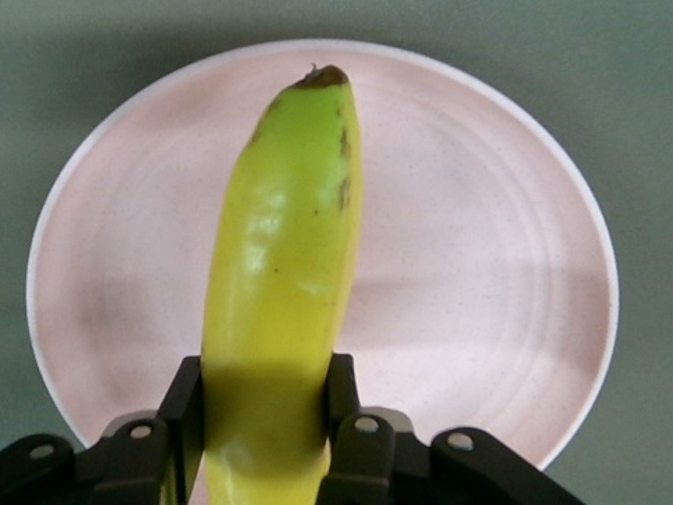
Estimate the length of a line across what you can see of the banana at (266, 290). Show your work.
True span: about 3.4 cm
Opposite edges: (208, 283), (345, 301)
Span in pixels = sqrt((345 - 208)^2 + (301 - 283)^2) = 138 px
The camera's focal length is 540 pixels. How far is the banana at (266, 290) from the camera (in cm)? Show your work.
Distance = focal length * true span / span in pixels = 540 * 3.4 / 138 = 13.3 cm
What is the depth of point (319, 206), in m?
0.12
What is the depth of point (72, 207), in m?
0.18
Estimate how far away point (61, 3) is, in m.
0.17
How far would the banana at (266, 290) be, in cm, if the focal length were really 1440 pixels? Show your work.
Distance = focal length * true span / span in pixels = 1440 * 3.4 / 138 = 35.5 cm
